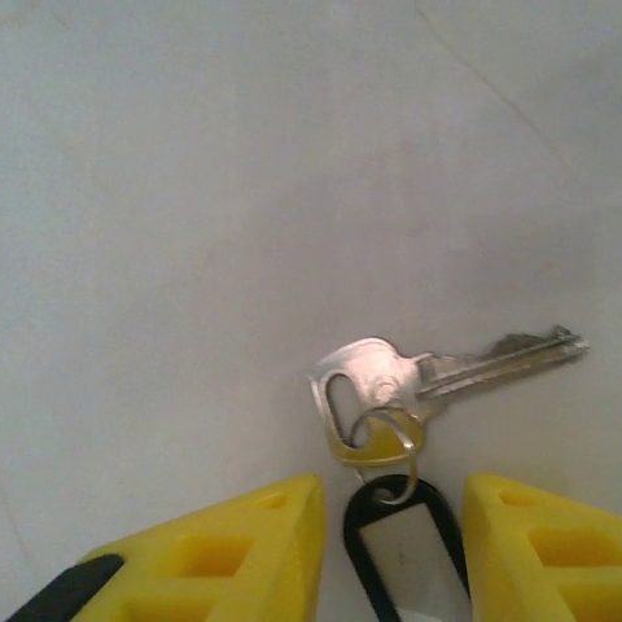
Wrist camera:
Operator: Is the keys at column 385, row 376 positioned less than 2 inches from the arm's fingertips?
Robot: yes
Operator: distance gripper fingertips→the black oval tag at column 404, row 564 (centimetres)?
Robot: approximately 1.8 centimetres
